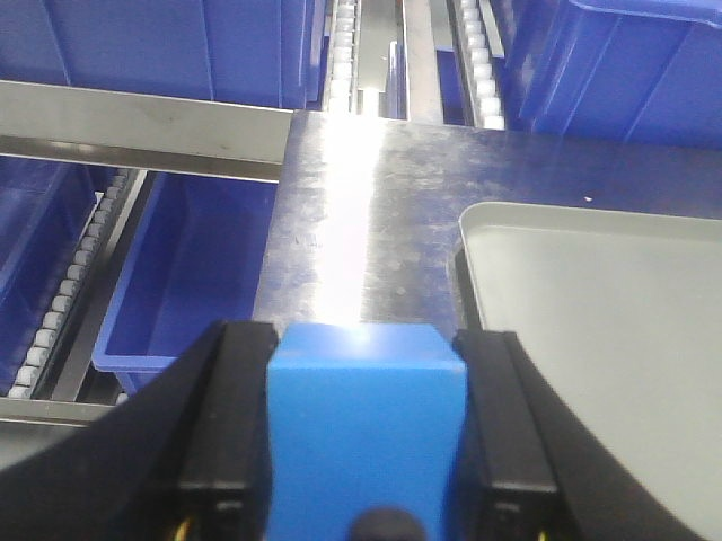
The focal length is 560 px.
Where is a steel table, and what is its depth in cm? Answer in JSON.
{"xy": [361, 225], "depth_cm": 41.9}
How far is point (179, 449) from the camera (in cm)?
8.1
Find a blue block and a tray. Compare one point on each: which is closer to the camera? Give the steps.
Blue block: at (367, 418), depth ≈ 9.6 cm
Tray: at (609, 327), depth ≈ 35.6 cm
Depths: 9.6 < 35.6
Answer: blue block
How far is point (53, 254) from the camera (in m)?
1.062
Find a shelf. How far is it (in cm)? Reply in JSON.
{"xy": [148, 129], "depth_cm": 59.0}
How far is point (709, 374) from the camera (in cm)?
33.7
